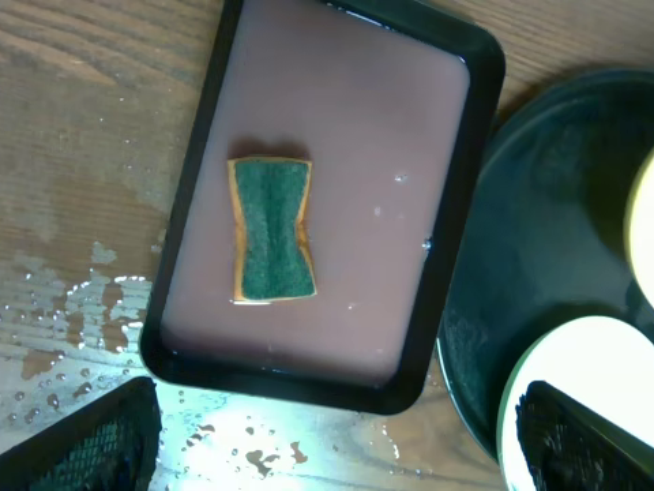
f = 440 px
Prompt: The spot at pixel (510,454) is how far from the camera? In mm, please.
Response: 339 millimetres

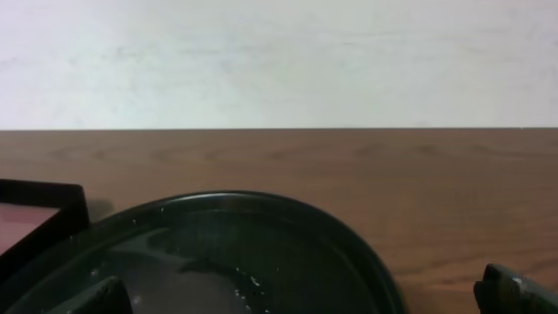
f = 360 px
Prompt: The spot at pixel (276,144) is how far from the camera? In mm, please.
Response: 578 millimetres

